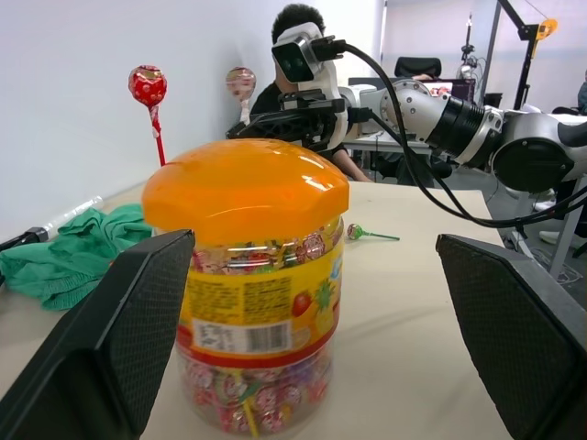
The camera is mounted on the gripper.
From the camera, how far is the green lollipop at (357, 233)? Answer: Approximately 566 mm
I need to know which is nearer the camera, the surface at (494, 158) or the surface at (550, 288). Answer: The surface at (550, 288)
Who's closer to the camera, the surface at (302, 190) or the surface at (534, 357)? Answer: The surface at (534, 357)
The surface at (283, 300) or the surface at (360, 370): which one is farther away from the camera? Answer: The surface at (360, 370)
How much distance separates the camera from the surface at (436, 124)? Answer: Approximately 361 mm
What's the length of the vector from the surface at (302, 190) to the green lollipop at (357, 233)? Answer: Approximately 383 mm
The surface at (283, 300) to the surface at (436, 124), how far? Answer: Approximately 256 mm
